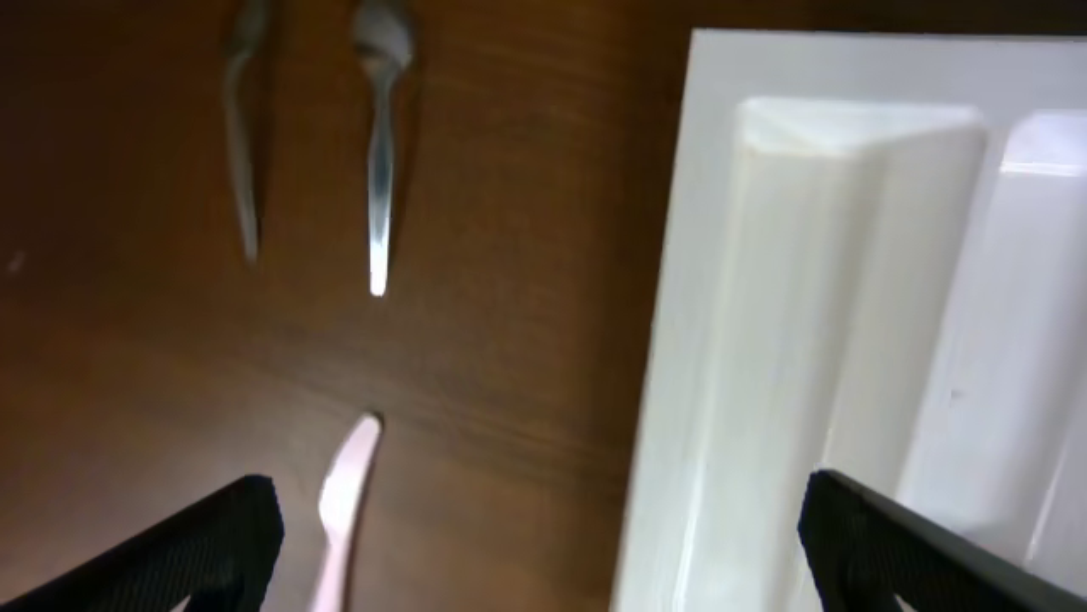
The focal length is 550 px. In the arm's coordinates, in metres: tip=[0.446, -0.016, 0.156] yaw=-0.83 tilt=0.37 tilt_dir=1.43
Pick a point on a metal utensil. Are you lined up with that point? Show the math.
Metal utensil: pixel (382, 34)
Going straight down, the gripper lands at: (629, 322)
Gap right in the image ≈ -0.114 m
Gap up in the image ≈ 0.127 m
Image right, in the arm's axes = (cos(yaw), sin(yaw)) = (cos(-0.83), sin(-0.83)) = (0.675, -0.738)
Image up, in the arm's axes = (-sin(yaw), cos(yaw)) = (0.738, 0.675)
Move = gap right · image right + gap up · image up = -0.114 · (0.675, -0.738) + 0.127 · (0.738, 0.675) = (0.017, 0.170) m
New position = tip + move = (0.446, -0.016) + (0.017, 0.170) = (0.463, 0.154) m
Length of the move = √(0.017² + 0.170²) = 0.171 m
Lined up (within 0.02 m)? 0.171 ≥ 0.02, so no
